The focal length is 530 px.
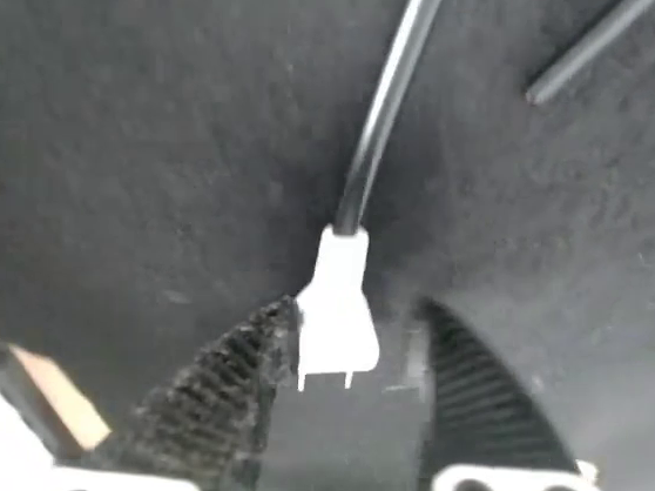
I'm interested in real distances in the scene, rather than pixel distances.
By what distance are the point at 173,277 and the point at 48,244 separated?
0.085 feet

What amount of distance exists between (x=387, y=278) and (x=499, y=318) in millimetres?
37

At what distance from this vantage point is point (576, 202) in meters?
0.12

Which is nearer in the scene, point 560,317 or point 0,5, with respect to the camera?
point 0,5

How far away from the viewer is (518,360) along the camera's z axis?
0.16 metres

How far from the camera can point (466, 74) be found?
9.3cm

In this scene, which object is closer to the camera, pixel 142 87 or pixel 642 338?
pixel 142 87

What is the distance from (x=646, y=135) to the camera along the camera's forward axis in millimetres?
105

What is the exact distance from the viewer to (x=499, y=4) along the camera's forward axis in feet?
0.28

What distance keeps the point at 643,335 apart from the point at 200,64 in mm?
144

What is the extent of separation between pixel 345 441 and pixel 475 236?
0.10 meters

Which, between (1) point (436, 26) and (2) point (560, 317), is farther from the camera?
(2) point (560, 317)

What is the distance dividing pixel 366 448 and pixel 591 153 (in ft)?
0.43

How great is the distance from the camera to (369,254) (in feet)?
0.40

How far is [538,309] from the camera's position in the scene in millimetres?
143

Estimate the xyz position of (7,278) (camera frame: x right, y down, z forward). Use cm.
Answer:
(-7.0, 0.7, 11.9)

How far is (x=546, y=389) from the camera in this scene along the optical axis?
0.571 feet

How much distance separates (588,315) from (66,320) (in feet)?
0.45

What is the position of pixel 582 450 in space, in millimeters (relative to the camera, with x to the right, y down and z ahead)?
(102, 82, 213)

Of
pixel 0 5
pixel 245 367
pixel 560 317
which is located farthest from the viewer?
pixel 560 317

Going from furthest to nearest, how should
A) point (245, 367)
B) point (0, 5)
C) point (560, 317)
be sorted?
point (560, 317)
point (245, 367)
point (0, 5)

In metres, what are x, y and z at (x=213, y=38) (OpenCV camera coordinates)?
(-0.018, -0.033, 0.085)

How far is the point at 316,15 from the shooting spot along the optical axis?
0.274 ft
